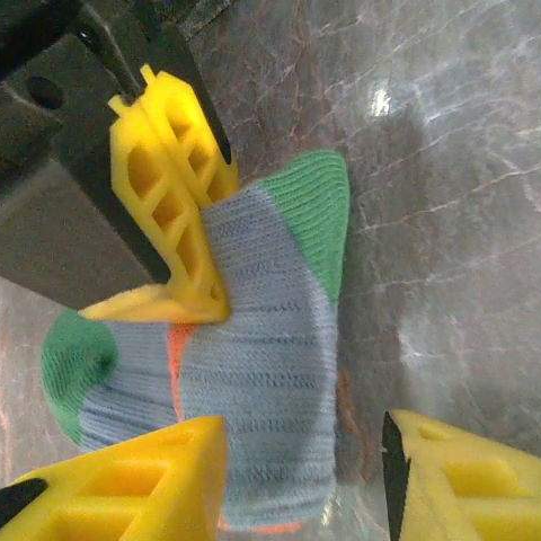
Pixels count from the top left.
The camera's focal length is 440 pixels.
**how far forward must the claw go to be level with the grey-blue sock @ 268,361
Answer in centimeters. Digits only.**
2.3

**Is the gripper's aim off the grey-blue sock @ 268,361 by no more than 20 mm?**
yes

